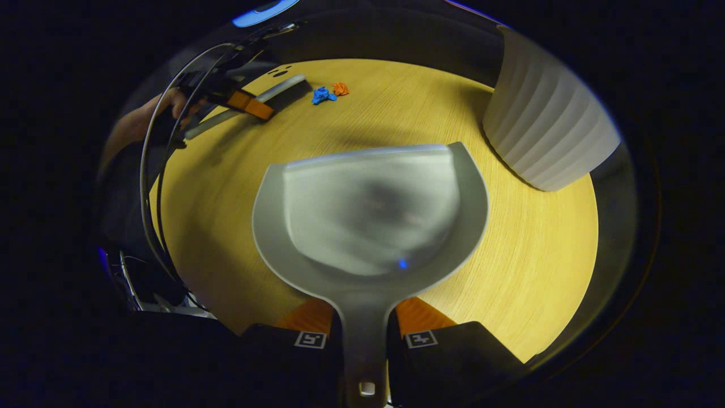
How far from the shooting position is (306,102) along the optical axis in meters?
0.260

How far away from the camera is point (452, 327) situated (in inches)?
2.46

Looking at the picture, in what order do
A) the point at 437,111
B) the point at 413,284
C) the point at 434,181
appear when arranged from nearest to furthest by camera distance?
1. the point at 413,284
2. the point at 434,181
3. the point at 437,111

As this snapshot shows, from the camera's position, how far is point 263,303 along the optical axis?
15.8 cm

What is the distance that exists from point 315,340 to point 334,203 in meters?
0.130

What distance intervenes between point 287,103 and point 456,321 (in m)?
0.449

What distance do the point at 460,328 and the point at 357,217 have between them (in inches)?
4.99

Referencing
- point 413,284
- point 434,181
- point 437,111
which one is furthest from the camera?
point 437,111

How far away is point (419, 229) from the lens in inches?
5.83

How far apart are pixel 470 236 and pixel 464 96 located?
0.313 meters

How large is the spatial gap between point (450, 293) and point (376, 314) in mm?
92

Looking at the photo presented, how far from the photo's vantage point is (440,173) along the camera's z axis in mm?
159

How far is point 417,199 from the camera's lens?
0.156m

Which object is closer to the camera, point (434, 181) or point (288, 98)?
point (434, 181)

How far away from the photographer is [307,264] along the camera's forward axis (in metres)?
0.145

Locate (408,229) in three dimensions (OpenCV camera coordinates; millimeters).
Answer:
(38, 20, 150)

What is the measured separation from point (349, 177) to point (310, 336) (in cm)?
15.0

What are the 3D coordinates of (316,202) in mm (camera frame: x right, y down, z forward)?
(-44, -7, 169)

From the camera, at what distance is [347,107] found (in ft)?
0.790

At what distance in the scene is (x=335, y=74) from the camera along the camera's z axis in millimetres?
296

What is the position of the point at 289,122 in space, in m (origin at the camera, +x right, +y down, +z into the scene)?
(-0.119, -0.157, 0.243)

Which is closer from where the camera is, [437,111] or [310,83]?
[437,111]

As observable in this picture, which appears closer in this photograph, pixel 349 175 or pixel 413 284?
pixel 413 284
